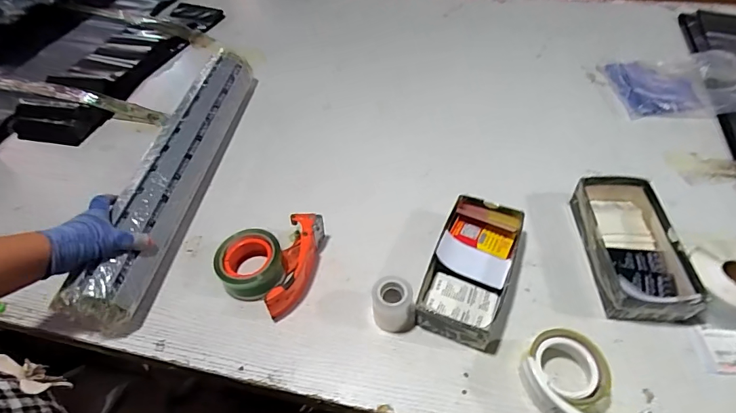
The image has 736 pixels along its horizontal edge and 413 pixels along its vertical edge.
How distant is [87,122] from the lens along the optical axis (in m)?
0.858

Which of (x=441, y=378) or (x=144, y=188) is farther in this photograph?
(x=144, y=188)

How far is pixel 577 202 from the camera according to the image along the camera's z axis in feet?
2.180

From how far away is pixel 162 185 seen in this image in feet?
2.154

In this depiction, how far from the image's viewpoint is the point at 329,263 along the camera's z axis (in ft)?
2.142

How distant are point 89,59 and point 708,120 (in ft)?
4.489

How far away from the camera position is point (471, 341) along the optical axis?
1.762 ft

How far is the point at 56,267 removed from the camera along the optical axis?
1.709ft

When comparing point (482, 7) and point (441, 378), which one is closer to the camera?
point (441, 378)

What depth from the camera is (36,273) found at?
1.652ft

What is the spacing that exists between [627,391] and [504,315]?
0.162 m

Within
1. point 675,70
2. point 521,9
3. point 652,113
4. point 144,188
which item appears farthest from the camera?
point 521,9

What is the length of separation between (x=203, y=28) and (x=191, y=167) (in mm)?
649

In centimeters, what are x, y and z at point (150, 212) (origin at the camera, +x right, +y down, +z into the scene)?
(-32.4, 1.0, 61.5)

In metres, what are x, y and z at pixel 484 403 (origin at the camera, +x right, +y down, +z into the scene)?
(0.141, 0.239, 0.502)

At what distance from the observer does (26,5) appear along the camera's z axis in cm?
118.4

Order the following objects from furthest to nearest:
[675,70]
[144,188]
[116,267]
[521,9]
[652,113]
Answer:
[521,9], [675,70], [652,113], [144,188], [116,267]

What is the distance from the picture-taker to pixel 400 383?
52.3 cm

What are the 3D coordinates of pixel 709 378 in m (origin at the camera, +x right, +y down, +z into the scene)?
(0.418, 0.210, 0.506)

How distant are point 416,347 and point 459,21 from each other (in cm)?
91.3

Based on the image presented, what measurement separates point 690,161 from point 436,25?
2.365ft

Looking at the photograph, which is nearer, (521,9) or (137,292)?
(137,292)

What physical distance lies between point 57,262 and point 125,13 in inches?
40.20
